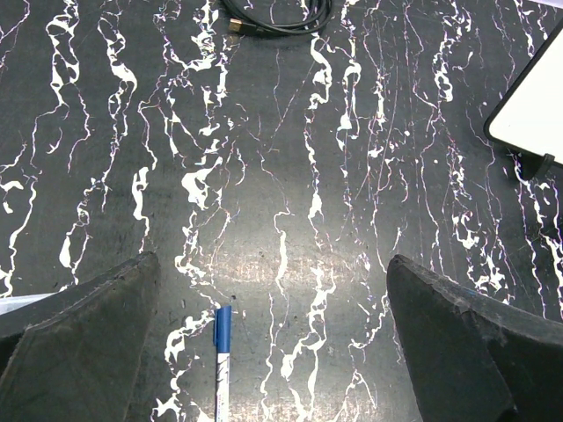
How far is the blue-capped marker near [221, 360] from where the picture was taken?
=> The camera is 335 mm from the blue-capped marker near [221, 360].
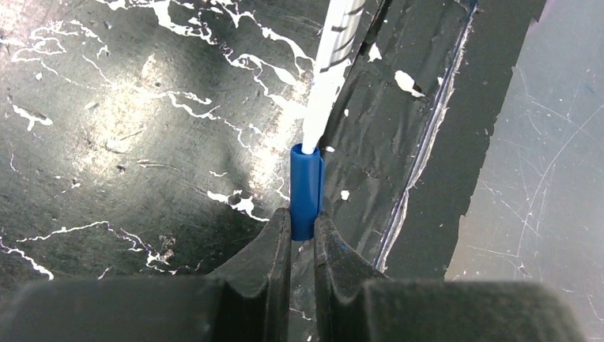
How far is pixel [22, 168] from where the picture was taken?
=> The camera is 157 mm from pixel [22, 168].
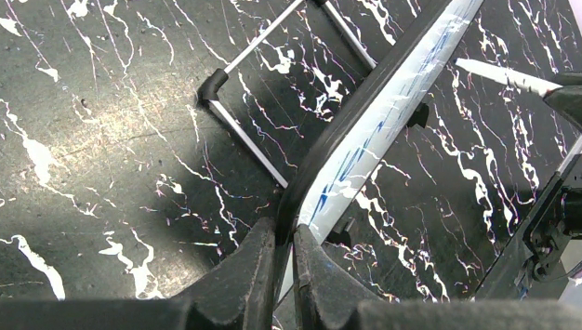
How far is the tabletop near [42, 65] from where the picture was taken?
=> The camera is 243 mm from the tabletop near [42, 65].
